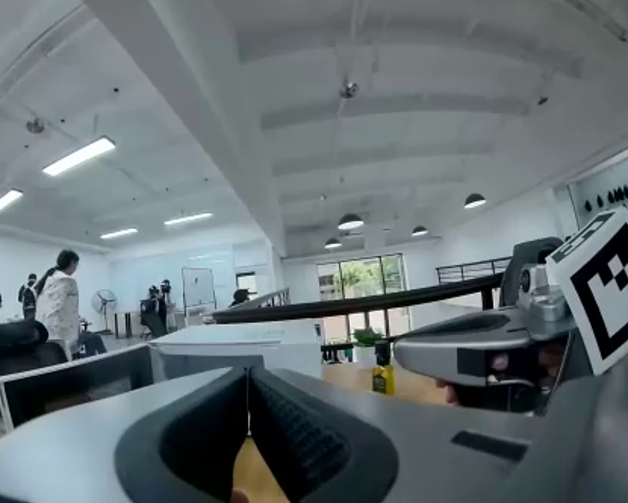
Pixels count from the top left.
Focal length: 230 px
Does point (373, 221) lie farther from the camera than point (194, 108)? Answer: yes
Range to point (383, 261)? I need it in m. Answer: 6.72 metres
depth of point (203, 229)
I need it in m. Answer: 5.76 metres
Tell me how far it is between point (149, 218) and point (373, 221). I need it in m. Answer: 6.49 metres
